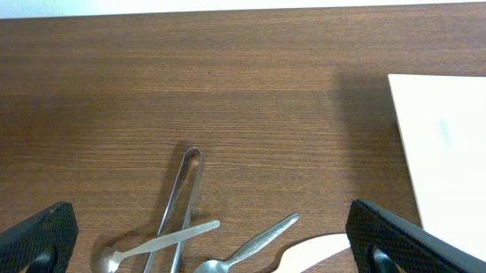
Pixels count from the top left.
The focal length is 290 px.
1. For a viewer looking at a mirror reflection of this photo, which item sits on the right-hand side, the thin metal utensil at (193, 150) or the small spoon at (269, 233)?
the thin metal utensil
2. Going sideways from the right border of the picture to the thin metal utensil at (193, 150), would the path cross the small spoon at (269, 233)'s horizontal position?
yes
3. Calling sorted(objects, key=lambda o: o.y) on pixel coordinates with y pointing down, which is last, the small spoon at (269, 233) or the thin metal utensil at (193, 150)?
the small spoon
